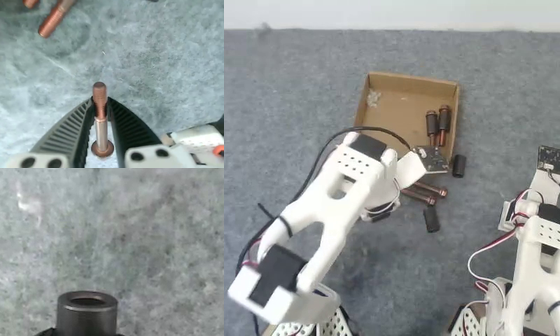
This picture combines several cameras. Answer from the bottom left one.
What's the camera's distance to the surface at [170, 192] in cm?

About 13.3 cm

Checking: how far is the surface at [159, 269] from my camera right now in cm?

About 13.6 cm

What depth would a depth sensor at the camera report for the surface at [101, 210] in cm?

About 13.4 cm

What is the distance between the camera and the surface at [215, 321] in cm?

About 13.8 cm

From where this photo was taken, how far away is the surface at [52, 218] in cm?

About 13.4 cm

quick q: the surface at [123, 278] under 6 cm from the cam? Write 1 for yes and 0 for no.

0

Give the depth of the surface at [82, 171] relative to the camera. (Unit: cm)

About 13.2 cm

